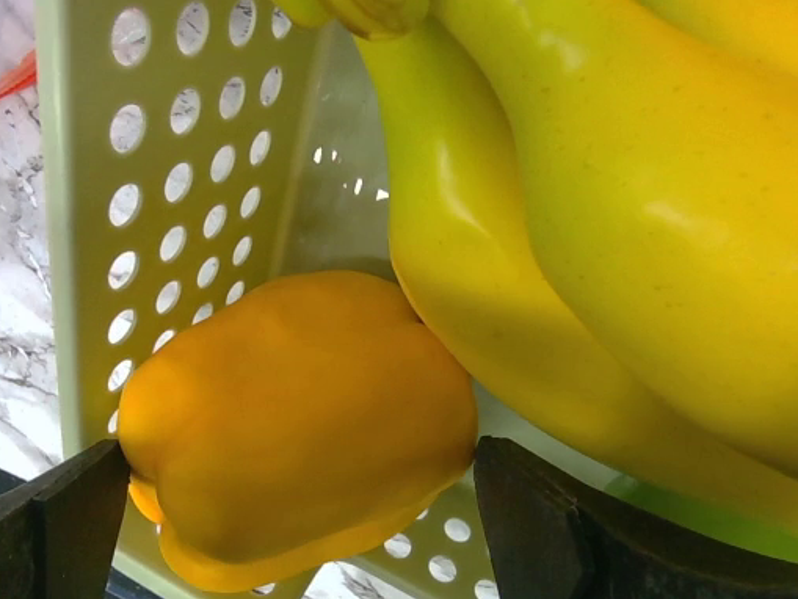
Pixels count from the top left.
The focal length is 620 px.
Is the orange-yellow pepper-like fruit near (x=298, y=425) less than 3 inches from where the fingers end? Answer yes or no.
Yes
